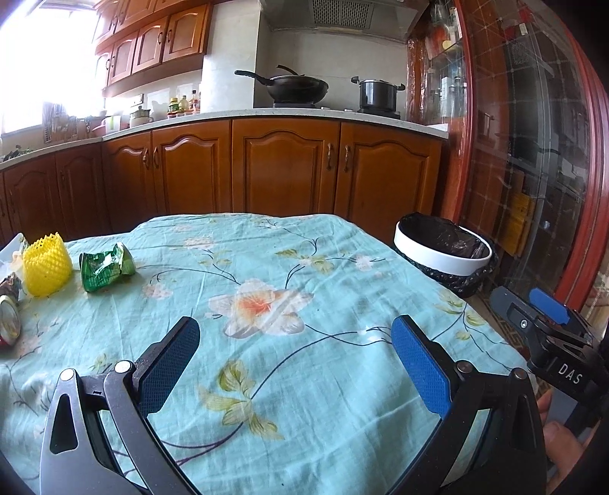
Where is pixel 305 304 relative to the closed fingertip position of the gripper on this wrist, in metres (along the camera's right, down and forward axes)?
(0.014, 0.023, 0.119)

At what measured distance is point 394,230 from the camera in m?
1.00

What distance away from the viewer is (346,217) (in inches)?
39.46

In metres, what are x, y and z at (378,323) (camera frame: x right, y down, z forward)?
(0.085, 0.073, 0.216)

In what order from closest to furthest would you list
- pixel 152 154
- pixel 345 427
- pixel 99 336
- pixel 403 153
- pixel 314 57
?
pixel 345 427 < pixel 99 336 < pixel 403 153 < pixel 152 154 < pixel 314 57

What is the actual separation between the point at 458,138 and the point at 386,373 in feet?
3.46

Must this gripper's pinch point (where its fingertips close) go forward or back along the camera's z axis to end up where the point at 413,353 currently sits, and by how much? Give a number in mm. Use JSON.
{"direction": "back", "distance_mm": 44}

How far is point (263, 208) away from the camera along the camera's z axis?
1035 millimetres

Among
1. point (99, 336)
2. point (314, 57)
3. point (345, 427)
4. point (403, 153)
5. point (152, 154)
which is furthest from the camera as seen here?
point (314, 57)

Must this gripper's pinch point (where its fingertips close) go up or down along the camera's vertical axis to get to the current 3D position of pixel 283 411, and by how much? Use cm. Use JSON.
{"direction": "down", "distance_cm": 7.7}

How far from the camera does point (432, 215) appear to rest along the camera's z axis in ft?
3.24

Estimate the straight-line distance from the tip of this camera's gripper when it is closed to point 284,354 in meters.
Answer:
0.08

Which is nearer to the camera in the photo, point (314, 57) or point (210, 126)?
point (210, 126)

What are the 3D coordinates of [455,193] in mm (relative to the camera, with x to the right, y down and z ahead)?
(701, -247, 820)

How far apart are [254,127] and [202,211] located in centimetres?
47.0

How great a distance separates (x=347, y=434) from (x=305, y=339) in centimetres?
9.7

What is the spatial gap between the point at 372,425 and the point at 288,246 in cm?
29.1

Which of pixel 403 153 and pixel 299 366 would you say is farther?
pixel 403 153

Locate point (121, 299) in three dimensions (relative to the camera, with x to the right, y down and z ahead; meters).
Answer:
(-0.208, 0.059, 0.227)

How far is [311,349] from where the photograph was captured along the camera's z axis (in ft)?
0.62

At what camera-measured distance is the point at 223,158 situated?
0.95m

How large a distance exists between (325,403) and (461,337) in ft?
0.54

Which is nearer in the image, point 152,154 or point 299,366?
point 299,366

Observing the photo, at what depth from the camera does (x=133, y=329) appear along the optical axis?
188 mm

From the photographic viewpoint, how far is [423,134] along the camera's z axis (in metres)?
0.79

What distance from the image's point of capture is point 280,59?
1160mm

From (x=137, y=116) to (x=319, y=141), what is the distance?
4.662 feet
